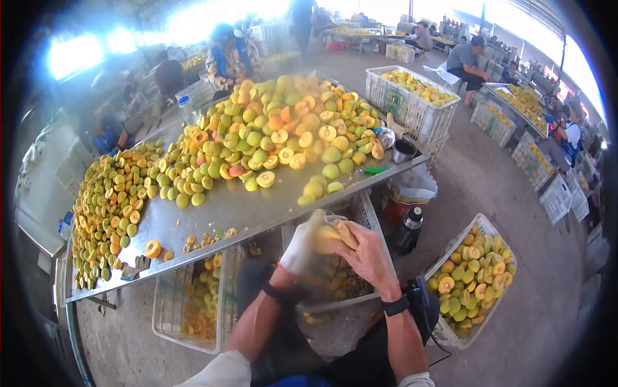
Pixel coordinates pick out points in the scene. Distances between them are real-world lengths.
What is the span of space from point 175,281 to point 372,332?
91.0 cm

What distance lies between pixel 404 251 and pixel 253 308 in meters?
0.801

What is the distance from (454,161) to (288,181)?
1624mm

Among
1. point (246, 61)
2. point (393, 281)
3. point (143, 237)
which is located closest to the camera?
point (393, 281)

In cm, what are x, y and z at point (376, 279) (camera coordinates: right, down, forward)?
(10.8, 14.9, 31.6)

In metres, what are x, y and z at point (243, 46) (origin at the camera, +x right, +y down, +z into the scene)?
(-0.575, -1.201, 1.188)

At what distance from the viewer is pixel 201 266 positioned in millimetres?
872

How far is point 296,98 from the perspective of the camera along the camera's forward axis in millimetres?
764

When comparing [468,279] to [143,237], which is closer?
[468,279]

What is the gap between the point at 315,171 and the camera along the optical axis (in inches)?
27.92

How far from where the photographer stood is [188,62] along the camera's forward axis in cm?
274.7

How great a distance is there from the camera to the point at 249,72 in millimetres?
1344

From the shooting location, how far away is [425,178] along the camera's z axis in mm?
870

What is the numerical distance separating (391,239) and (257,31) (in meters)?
3.678

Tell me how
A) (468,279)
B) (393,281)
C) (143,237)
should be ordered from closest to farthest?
(393,281), (468,279), (143,237)

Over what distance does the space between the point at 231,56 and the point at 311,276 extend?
1646mm

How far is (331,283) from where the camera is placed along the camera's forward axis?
32.59 inches

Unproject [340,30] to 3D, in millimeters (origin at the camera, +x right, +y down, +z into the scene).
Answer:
(707, -4527, 4026)

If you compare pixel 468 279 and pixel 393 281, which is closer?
pixel 393 281

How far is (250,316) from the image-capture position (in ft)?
1.086

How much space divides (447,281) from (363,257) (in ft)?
1.652

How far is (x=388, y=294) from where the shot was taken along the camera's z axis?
0.300 metres
